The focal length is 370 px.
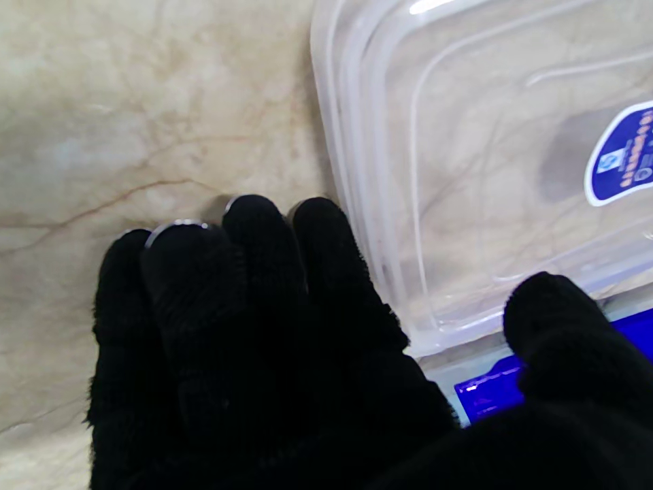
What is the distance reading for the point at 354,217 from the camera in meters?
0.12

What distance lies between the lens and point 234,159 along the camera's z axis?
4.03 inches

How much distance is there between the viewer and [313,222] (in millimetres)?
112

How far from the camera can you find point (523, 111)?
0.384ft

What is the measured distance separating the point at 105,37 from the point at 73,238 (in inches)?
2.19

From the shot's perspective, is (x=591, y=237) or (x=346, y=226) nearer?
(x=346, y=226)

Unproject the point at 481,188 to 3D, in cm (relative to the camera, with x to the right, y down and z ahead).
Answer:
(5.4, -2.0, 13.2)

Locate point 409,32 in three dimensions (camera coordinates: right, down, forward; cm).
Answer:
(2.1, -5.4, 9.4)

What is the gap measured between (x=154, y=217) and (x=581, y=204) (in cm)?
15.8

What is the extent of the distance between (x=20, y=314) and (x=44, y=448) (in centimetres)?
8.5

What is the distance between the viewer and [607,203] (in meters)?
0.15

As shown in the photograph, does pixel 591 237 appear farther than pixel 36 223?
Yes

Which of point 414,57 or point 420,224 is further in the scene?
point 420,224

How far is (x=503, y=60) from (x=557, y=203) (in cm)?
6.8

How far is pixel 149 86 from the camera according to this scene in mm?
86

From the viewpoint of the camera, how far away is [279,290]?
3.72 inches

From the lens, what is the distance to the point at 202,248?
0.297 feet

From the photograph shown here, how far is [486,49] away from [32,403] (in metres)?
0.20

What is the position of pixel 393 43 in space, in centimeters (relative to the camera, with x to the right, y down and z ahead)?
(1.7, -5.1, 9.5)

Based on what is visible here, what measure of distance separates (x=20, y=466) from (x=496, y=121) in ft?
0.79

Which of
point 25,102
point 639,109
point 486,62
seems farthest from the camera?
point 639,109

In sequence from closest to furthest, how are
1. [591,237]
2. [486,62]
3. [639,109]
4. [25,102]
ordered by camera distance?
[25,102], [486,62], [639,109], [591,237]

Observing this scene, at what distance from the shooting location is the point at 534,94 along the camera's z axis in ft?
0.38
